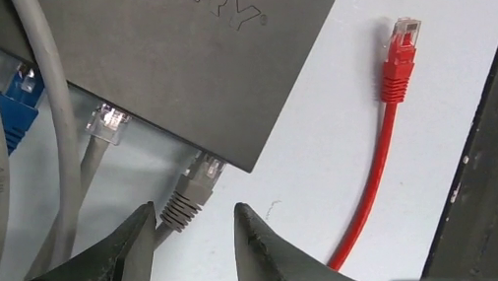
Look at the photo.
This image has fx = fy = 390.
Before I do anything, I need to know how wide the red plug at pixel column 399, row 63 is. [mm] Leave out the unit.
14

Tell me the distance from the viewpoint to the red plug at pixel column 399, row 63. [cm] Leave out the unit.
20.2

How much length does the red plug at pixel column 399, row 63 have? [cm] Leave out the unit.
4.4

